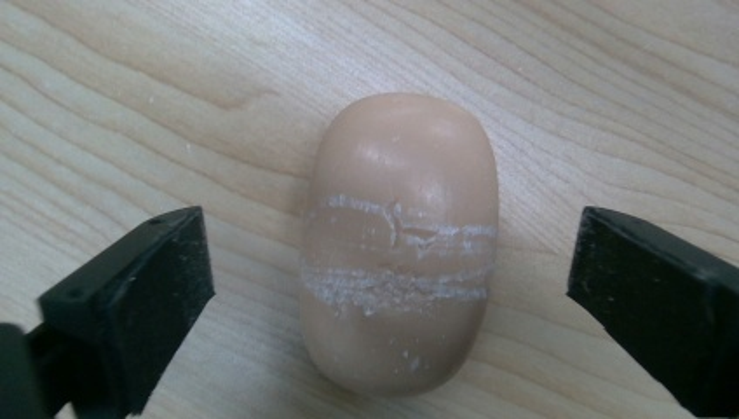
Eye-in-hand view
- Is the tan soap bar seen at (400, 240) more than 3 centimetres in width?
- Yep.
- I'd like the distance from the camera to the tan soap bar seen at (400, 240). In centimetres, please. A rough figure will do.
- The camera is 10 centimetres from the tan soap bar seen at (400, 240).
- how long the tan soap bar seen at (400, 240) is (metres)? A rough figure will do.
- About 0.09 metres.
